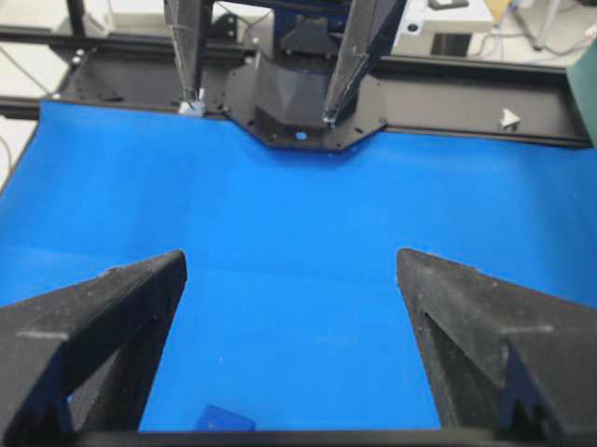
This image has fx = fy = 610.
**Where in the image do you see the block, and how far from the camera (in inches)?**
[225, 420], 17.4 inches

**More than 40 inches between the camera and the spot at [147, 86]?**
No

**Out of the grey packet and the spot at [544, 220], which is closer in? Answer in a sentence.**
I can't find the grey packet in this picture.

